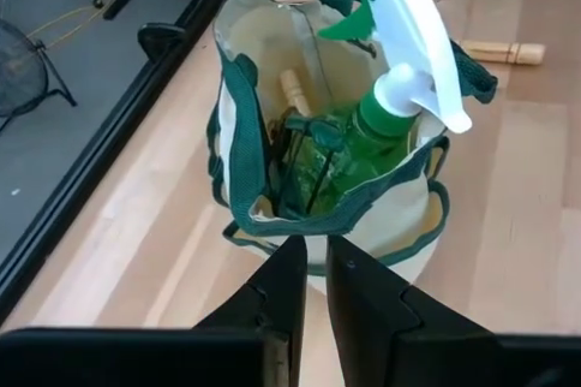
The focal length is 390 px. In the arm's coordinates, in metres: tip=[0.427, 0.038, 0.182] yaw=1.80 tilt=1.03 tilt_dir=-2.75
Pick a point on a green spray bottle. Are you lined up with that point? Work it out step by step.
Green spray bottle: at (371, 126)
Where the gripper would land if it went straight down: (368, 382)
Gap right in the image ≈ 0.026 m
Gap up in the image ≈ 0.098 m
Image right, in the arm's axes = (cos(yaw), sin(yaw)) = (cos(1.80), sin(1.80)) = (-0.227, 0.974)
Image up, in the arm's axes = (-sin(yaw), cos(yaw)) = (-0.974, -0.227)
Move = gap right × image right + gap up × image up = 0.026 × (-0.227, 0.974) + 0.098 × (-0.974, -0.227) = (-0.101, 0.003) m
New position = tip + move = (0.427, 0.038) + (-0.101, 0.003) = (0.326, 0.041) m
Length of the move = √((-0.101)² + 0.003²) = 0.101 m
Lined up (within 0.02 m)? 0.101 ≥ 0.02, so no
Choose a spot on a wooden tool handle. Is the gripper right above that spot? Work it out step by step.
Wooden tool handle: at (292, 88)
Where the gripper would land if it went straight down: (368, 382)
Gap right in the image ≈ -0.028 m
Gap up in the image ≈ 0.214 m
Image right, in the arm's axes = (cos(yaw), sin(yaw)) = (cos(1.80), sin(1.80)) = (-0.227, 0.974)
Image up, in the arm's axes = (-sin(yaw), cos(yaw)) = (-0.974, -0.227)
Move = gap right × image right + gap up × image up = -0.028 × (-0.227, 0.974) + 0.214 × (-0.974, -0.227) = (-0.202, -0.076) m
New position = tip + move = (0.427, 0.038) + (-0.202, -0.076) = (0.225, -0.038) m
Length of the move = √((-0.202)² + (-0.076)²) = 0.216 m
Lined up (within 0.02 m)? 0.216 ≥ 0.02, so no
